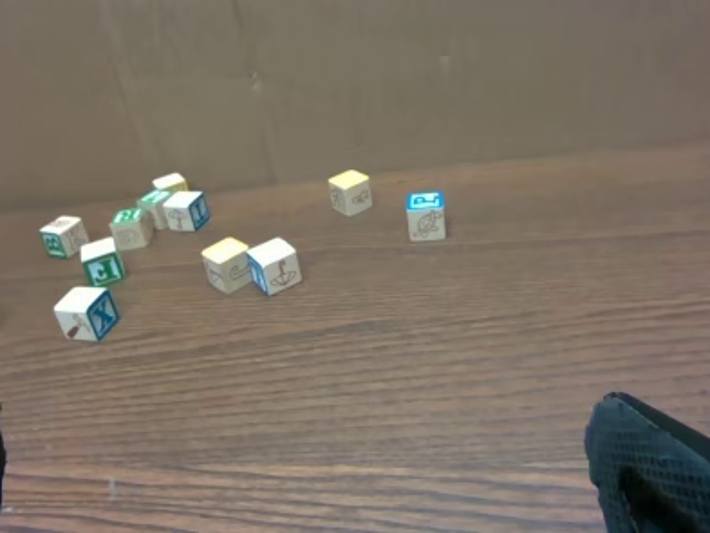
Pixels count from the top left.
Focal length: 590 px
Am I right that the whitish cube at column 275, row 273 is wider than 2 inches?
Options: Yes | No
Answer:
No
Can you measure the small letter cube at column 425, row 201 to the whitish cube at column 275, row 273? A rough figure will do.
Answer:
5 inches.
